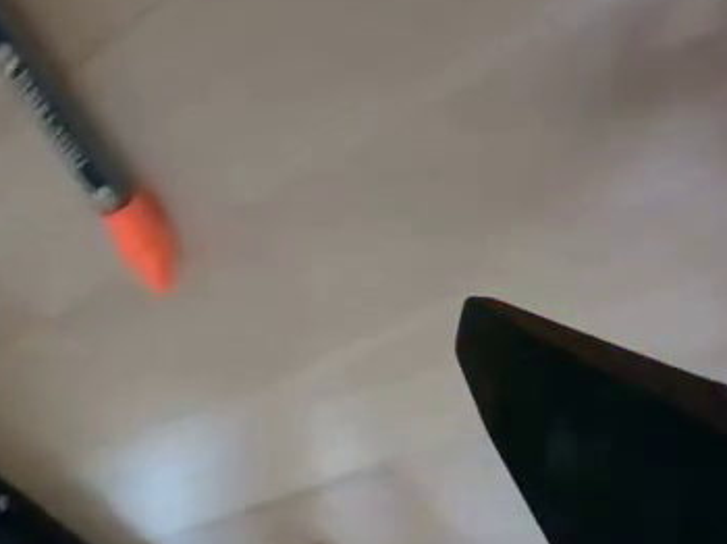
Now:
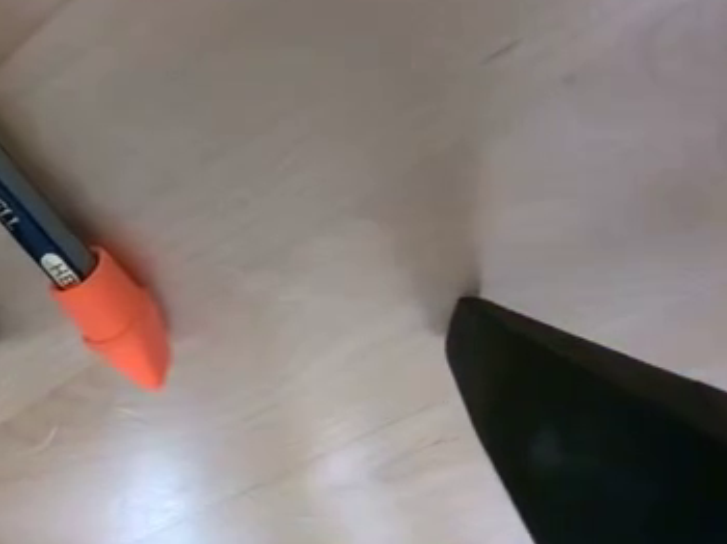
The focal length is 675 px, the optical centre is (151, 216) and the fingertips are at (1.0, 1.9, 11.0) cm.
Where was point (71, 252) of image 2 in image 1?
[118, 189]
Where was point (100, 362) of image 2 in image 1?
[124, 268]
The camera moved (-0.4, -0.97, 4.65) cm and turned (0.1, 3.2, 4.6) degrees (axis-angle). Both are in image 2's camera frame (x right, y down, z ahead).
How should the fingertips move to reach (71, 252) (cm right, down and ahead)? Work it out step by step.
In image 1: (118, 189)
Lens distortion: small
With the camera's turn undone = (118, 189) rotated by (-0.1, -3.2, -4.6) degrees = (78, 194)
Shift in y = 194 - 252 = -58 px
Pixels from centre = 194 - 216 = -22 px
Depth = (focal length * move down - pixels from centre * move ahead) / shift = (675 * (-0.97) - (-22) * 4.65) / (-58) = (-654.75 - (-102.3)) / (-58) = -552.45 / (-58) = 9.5 cm
Right of the camera = (x - centre x) * depth / focal length = (71 - 151) * 9.5 / 675 = -1.1 cm
Down from the camera = (y - centre y) * depth / focal length = (252 - 216) * 9.5 / 675 = 0.5 cm
From the fingertips = (right, down, depth) - fingertips = (-1.1, 0.5, 9.5) - (1.0, 1.9, 11.0) = (-2.1, -1.4, -1.5) cm
Between the fingers? no
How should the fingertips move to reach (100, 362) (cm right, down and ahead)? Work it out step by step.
In image 1: (124, 268)
Lens distortion: small
With the camera's turn undone = (124, 268) rotated by (-0.1, -3.2, -4.6) degrees = (90, 273)
Shift in y = 273 - 362 = -89 px
Pixels from centre = 273 - 216 = 57 px
Depth = (focal length * move down - pixels from centre * move ahead) / shift = (675 * (-0.97) - 57 * 4.65) / (-89) = (-654.75 - 265.05) / (-89) = -919.8 / (-89) = 10.3 cm
Right of the camera = (x - centre x) * depth / focal length = (100 - 151) * 10.3 / 675 = -0.8 cm
Down from the camera = (y - centre y) * depth / focal length = (362 - 216) * 10.3 / 675 = 2.2 cm
From the fingertips = (right, down, depth) - fingertips = (-0.8, 2.2, 10.3) - (1.0, 1.9, 11.0) = (-1.8, 0.3, -0.7) cm
Between the fingers? yes
